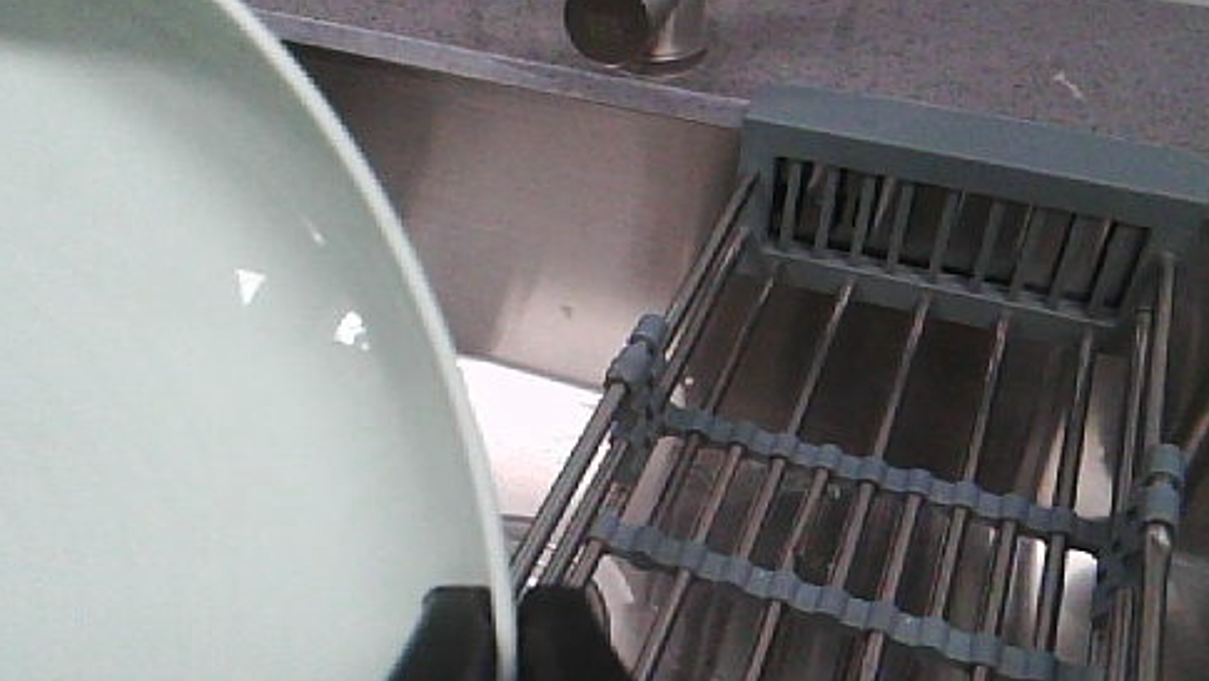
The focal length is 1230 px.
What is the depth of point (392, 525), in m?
0.141
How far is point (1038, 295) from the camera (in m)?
0.568
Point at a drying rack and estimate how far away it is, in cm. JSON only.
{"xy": [863, 507], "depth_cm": 48.7}
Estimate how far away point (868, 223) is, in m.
0.576
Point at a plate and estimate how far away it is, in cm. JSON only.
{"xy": [98, 462], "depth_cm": 15.1}
